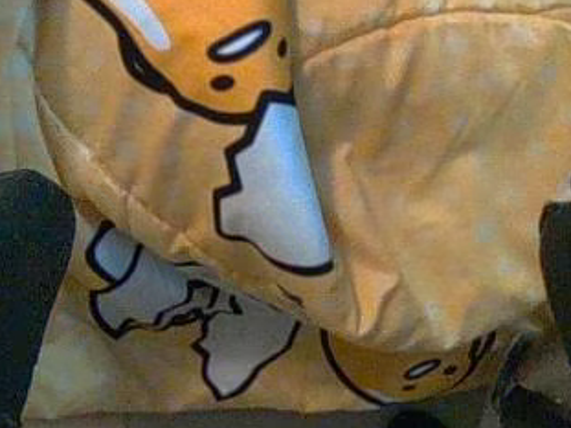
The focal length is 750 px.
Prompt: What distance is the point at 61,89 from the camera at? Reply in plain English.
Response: Roughly 33.9 centimeters.

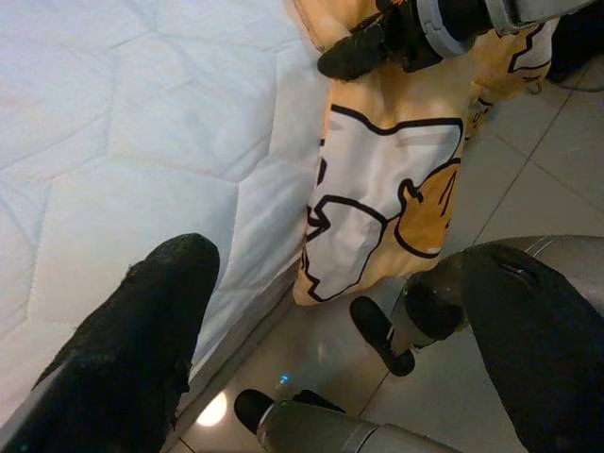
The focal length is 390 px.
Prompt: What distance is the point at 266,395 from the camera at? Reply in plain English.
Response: Roughly 75.5 centimeters.

